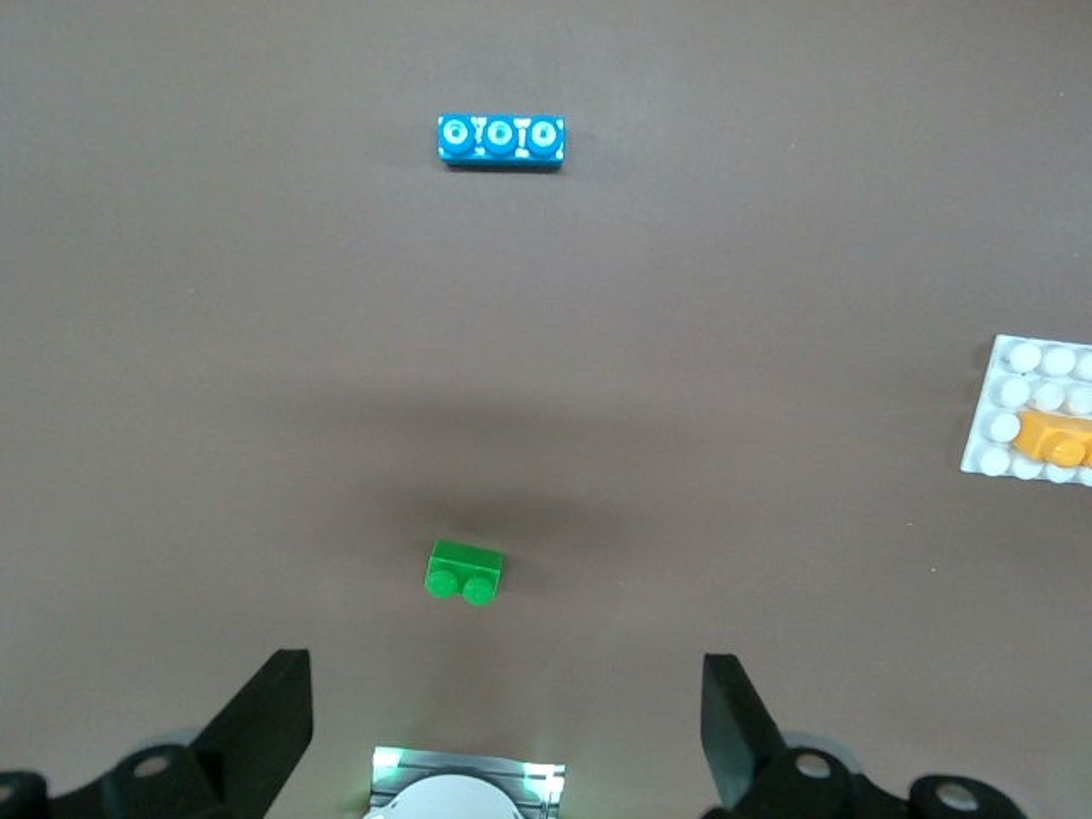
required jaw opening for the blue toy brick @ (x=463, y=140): 0.036 m
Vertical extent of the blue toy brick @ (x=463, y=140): 0.051 m
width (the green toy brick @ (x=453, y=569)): 0.044 m
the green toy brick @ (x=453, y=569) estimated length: 0.063 m
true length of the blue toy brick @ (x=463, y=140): 0.093 m
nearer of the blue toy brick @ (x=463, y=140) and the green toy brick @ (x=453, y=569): The blue toy brick
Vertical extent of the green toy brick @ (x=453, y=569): 0.048 m
